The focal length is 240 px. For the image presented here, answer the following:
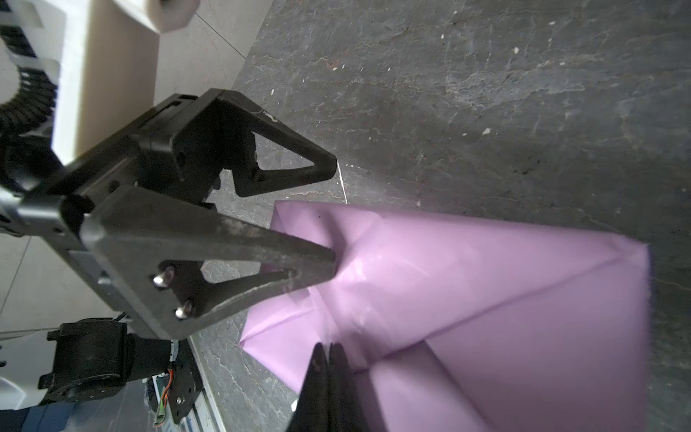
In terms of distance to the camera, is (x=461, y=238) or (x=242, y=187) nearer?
(x=461, y=238)

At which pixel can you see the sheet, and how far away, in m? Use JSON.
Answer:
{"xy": [485, 299], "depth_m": 0.071}

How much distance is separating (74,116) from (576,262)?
0.154m

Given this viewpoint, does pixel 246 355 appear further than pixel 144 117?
Yes

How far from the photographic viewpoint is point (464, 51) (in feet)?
0.756

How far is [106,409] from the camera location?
502 mm

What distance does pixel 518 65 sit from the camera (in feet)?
0.660

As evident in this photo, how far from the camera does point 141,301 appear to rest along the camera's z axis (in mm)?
87

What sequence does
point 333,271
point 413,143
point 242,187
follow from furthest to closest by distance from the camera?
point 413,143
point 242,187
point 333,271

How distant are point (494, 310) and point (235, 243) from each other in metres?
0.084

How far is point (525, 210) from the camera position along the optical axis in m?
0.178

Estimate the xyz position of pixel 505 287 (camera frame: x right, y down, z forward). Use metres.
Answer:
(0.050, 0.019, 0.069)

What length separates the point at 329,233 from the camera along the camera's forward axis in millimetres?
111

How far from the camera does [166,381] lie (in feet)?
1.259

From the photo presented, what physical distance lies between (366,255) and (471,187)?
0.153 metres

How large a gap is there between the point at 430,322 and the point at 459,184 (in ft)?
0.529

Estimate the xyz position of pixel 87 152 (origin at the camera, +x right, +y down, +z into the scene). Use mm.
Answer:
(-91, -22, 91)

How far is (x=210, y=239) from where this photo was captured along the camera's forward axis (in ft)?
0.269
